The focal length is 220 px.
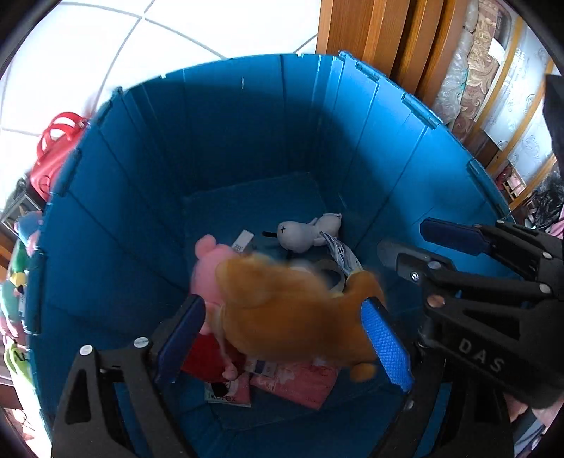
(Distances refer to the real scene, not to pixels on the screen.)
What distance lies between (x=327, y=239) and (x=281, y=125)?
0.775 ft

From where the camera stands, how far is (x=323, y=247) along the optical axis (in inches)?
15.93

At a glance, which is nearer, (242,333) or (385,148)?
(242,333)

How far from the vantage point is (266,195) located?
0.463 meters

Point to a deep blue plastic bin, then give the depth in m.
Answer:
[246,133], 0.379 m

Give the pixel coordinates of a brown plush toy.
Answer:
(292,313)

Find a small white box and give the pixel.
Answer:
(243, 241)

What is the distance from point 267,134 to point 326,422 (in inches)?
20.34

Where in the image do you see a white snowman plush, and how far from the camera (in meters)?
(306, 234), 0.376 meters

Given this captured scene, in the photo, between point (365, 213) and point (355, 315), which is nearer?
point (355, 315)

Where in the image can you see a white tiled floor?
[105, 52]

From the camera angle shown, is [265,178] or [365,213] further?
[265,178]

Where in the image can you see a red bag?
(57, 147)

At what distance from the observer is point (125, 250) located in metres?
0.214

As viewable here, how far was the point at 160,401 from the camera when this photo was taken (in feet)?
0.148

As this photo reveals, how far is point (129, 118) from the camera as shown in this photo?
0.241 m

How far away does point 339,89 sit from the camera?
0.939ft

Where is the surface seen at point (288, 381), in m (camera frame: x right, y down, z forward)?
(0.010, 0.204, 0.260)

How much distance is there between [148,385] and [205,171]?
1.427ft

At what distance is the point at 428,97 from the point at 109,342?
99.3cm

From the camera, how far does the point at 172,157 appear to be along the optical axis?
369mm

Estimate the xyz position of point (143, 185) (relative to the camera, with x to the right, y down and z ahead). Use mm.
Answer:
(-216, -83, 284)

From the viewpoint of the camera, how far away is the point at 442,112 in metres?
0.564
